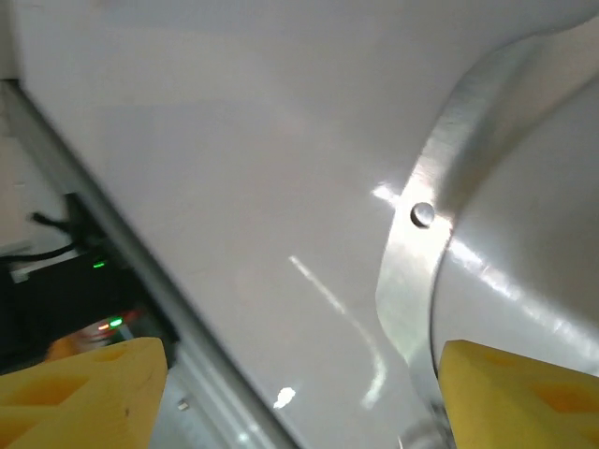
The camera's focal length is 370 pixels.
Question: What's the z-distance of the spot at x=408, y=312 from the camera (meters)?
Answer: 0.132 meters.

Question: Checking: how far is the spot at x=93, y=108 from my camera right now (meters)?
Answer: 0.273 meters.

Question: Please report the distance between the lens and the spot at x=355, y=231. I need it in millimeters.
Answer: 138 millimeters.

